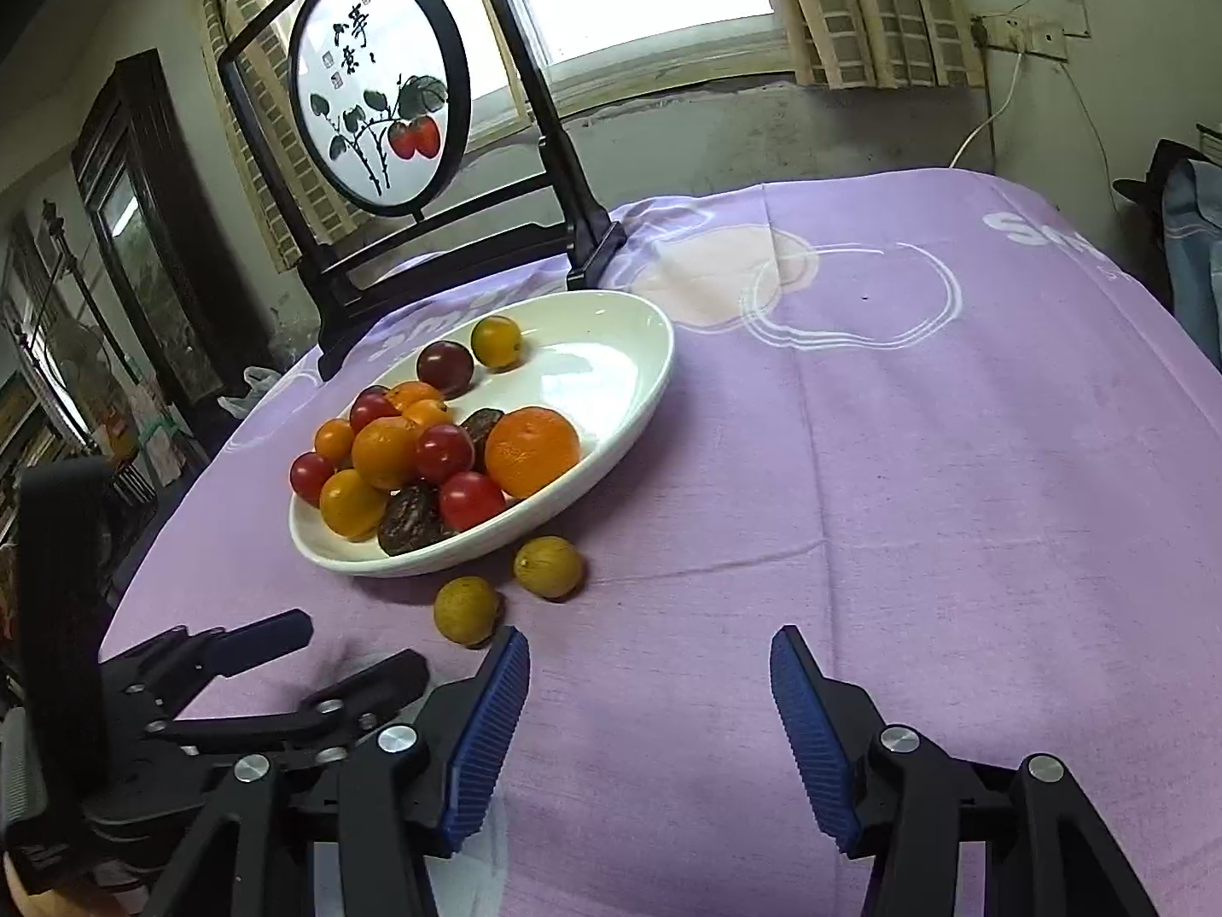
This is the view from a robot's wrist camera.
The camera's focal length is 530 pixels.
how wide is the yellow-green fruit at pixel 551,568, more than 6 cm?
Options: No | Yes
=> No
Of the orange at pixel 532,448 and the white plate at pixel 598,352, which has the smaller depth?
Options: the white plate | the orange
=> the orange
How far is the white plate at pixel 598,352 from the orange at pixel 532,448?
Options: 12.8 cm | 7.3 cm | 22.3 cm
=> 12.8 cm
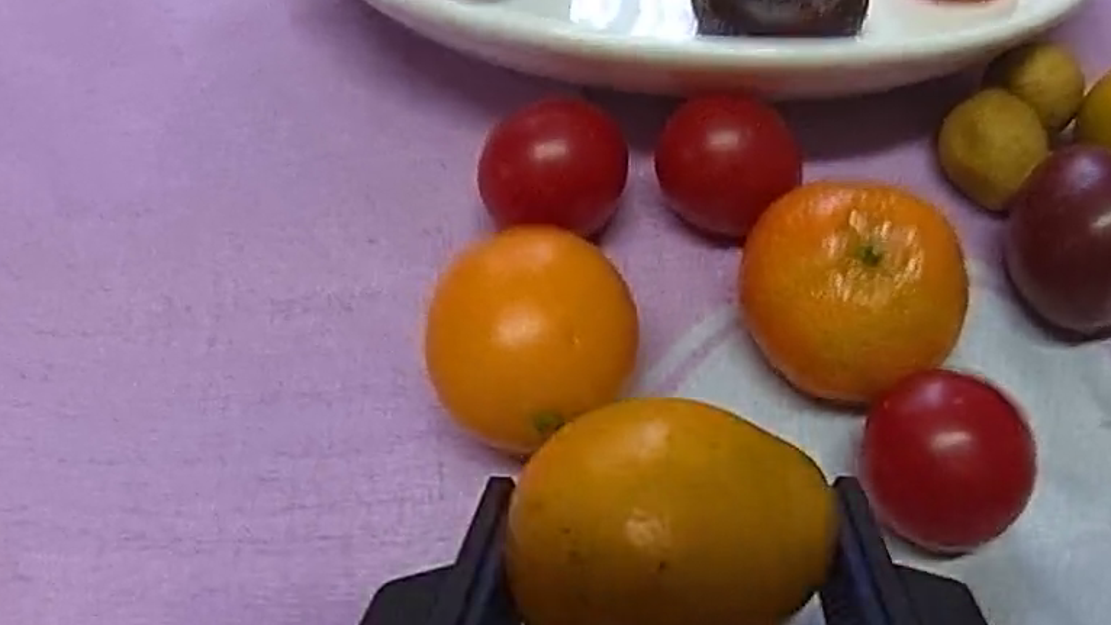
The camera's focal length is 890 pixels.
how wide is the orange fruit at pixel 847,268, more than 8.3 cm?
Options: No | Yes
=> No
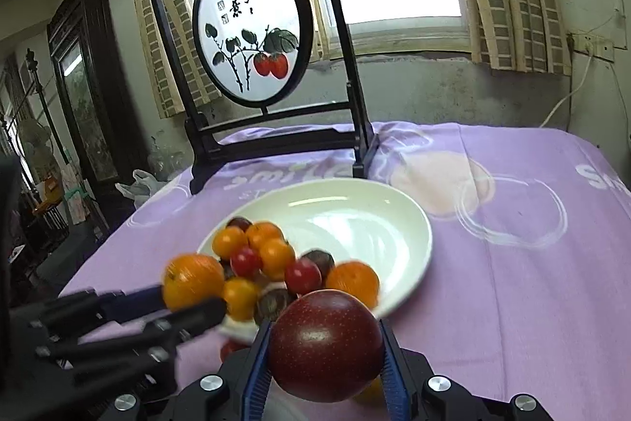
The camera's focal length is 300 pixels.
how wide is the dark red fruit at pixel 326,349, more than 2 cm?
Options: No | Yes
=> Yes
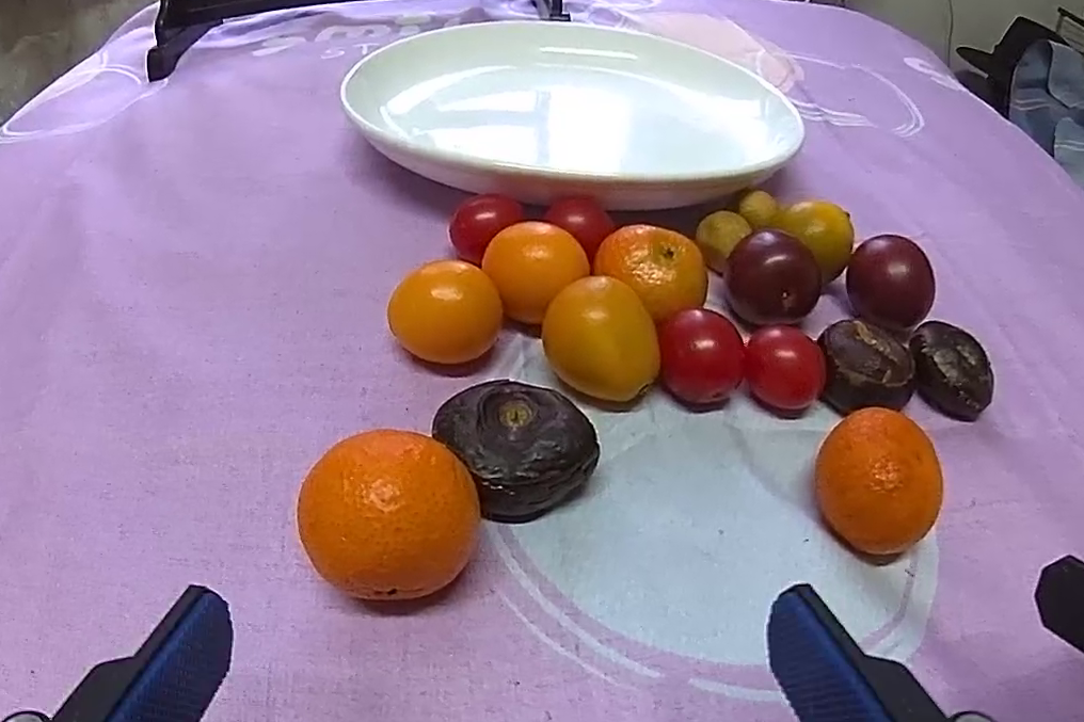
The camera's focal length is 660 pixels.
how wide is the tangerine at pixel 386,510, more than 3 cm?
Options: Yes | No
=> Yes
